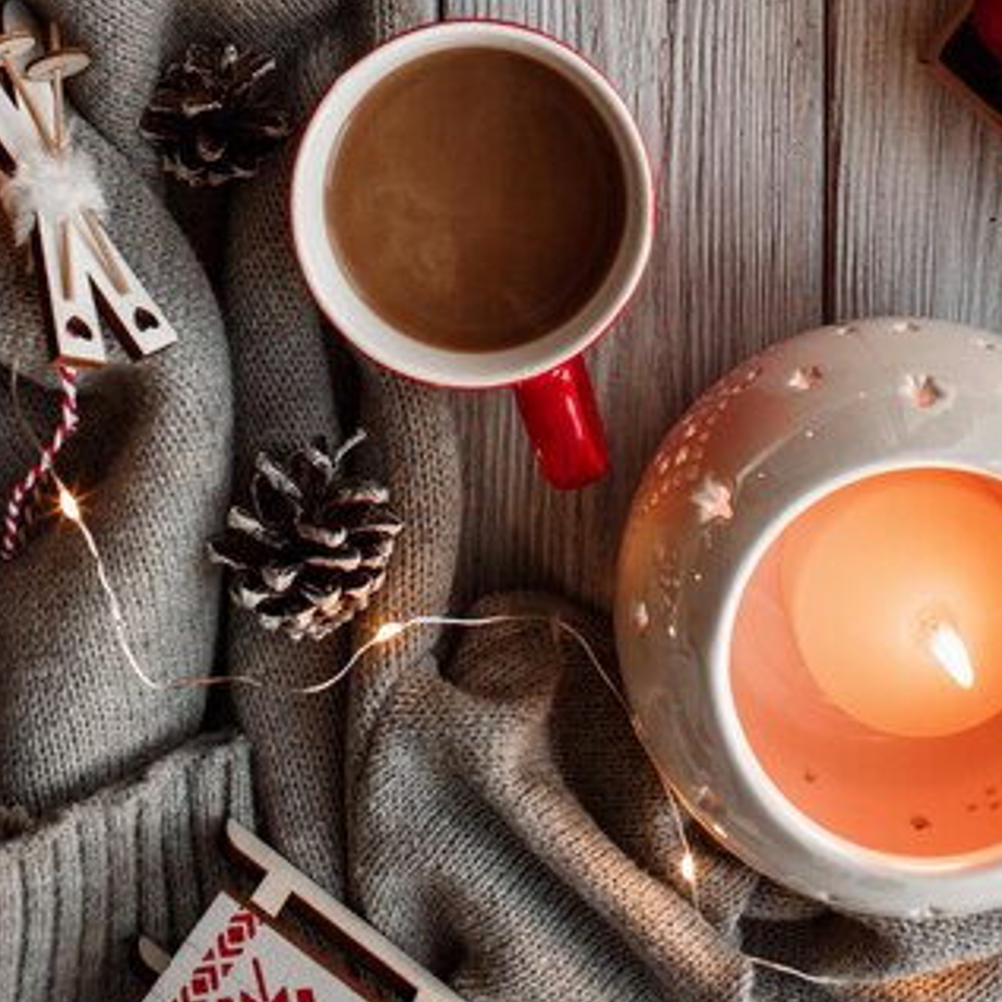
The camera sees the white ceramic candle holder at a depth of 70.4 centimetres.
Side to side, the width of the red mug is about 8.2 centimetres.
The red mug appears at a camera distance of 68.9 centimetres.
